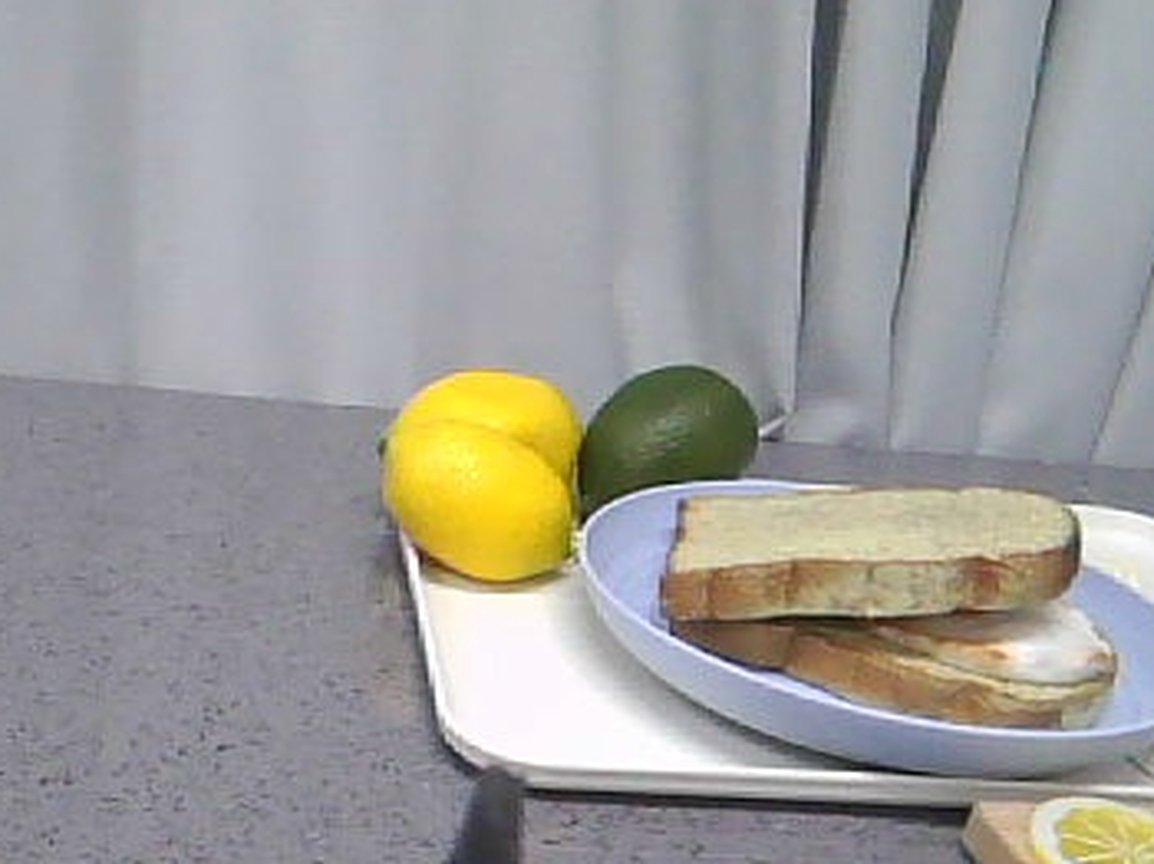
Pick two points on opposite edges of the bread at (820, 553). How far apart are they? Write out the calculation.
Real size ≈ 13.6 cm
Edges: (670, 556), (1078, 548)
Apparent size = √((1078 - 670)² + (556 - 548)²) = 408 px
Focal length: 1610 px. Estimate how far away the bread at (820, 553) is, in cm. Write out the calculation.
Distance = focal length · real size / apparent size = 1610 · 13.6 / 408 = 53.7 cm
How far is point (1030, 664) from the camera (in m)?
0.548
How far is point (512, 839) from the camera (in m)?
0.127
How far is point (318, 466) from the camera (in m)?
0.735
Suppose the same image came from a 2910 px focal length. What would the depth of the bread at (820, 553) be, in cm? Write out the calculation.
Distance = focal length · real size / apparent size = 2910 · 13.6 / 408 = 97.0 cm
